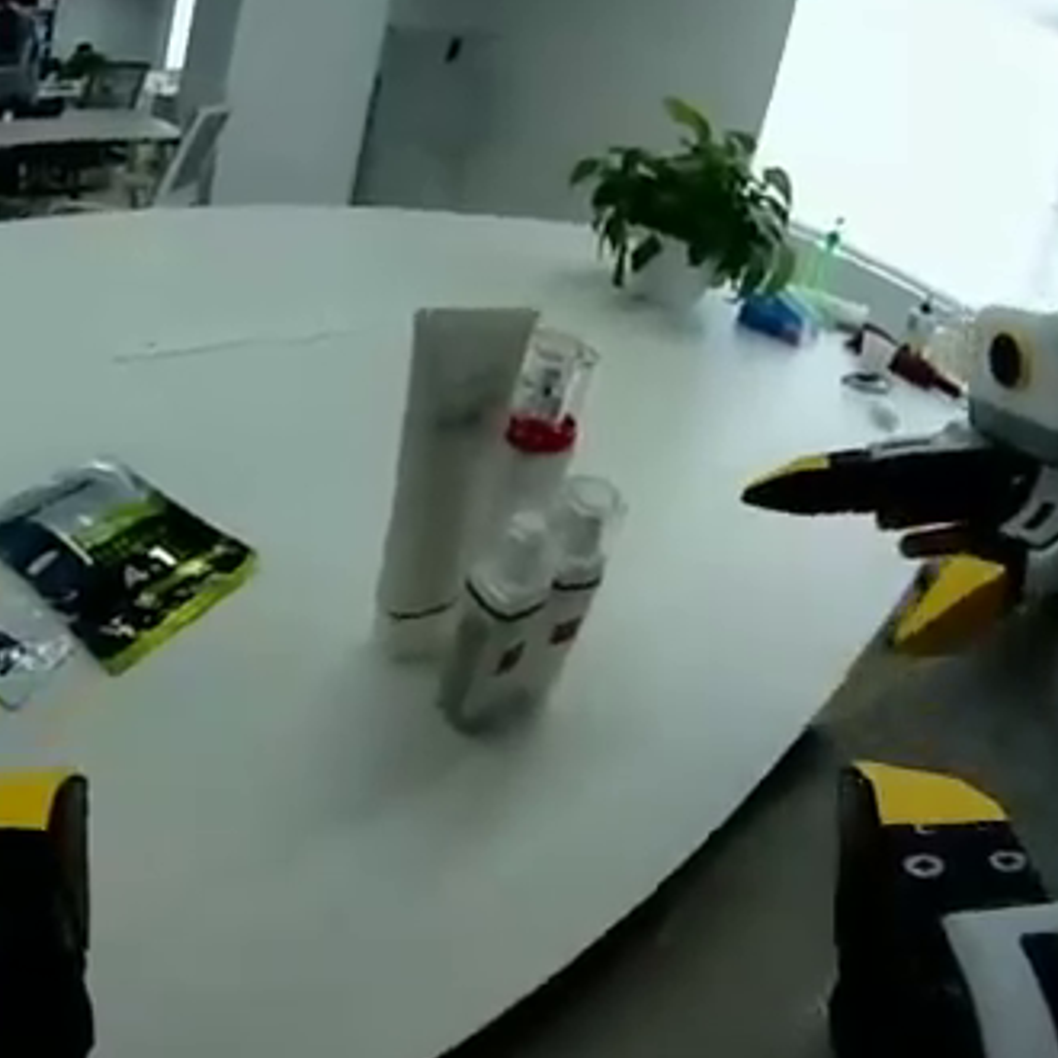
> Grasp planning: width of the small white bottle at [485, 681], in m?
0.033 meters wide.
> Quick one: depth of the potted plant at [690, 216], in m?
About 0.964 meters.
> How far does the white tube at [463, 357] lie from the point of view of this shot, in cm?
Close to 26.2 centimeters.
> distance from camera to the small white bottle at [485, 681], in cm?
29.2 centimeters, roughly.
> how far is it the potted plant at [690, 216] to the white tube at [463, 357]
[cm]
Straight line: 86.1 centimeters.
